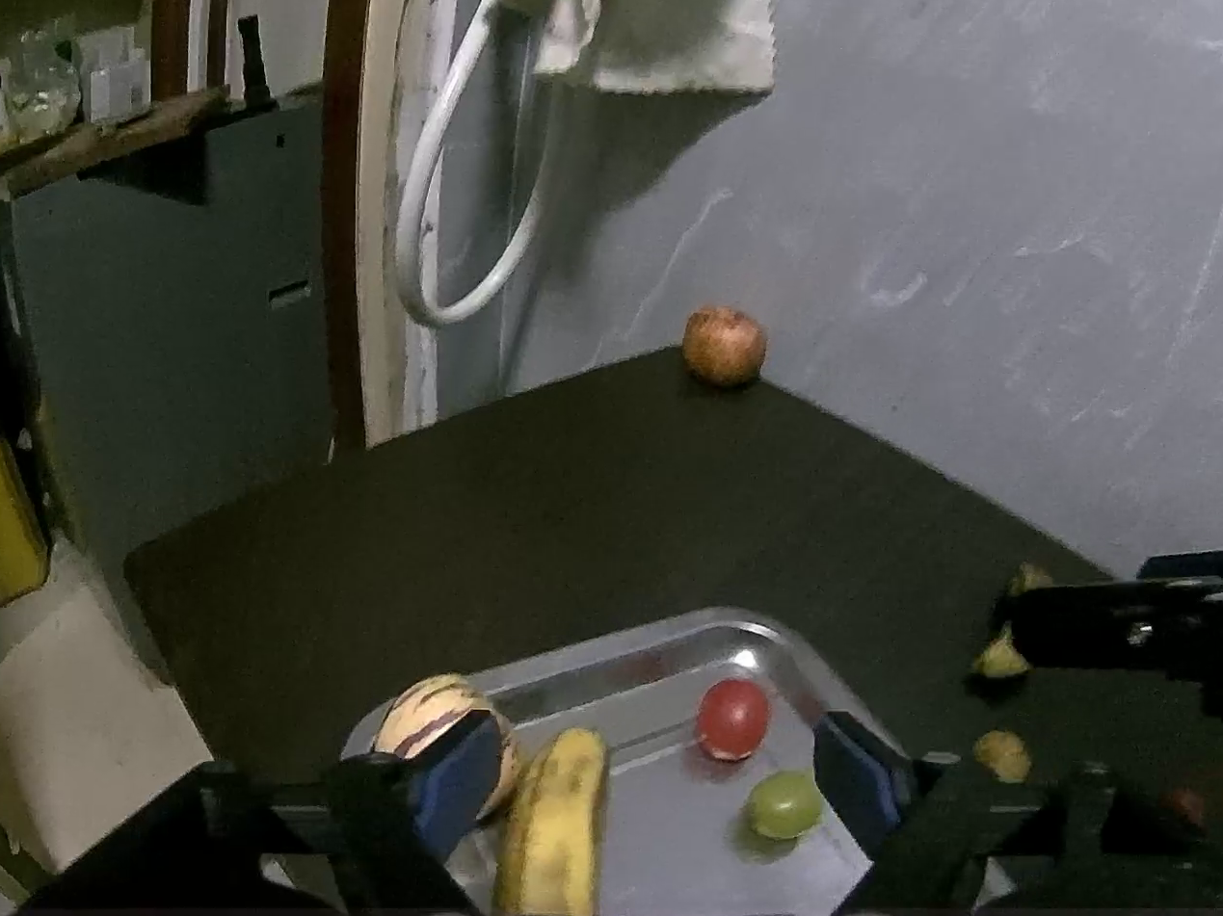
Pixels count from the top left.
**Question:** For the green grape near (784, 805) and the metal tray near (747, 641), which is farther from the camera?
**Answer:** The metal tray is further.

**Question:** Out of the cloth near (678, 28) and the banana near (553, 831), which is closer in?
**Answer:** The banana.

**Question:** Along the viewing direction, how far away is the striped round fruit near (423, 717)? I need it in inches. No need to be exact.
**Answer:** It's about 8 in away.

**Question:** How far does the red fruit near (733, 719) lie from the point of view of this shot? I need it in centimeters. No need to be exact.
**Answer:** Somewhere near 27 cm.

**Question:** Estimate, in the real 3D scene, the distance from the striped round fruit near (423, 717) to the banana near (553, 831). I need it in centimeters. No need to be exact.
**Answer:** 6 cm or so.

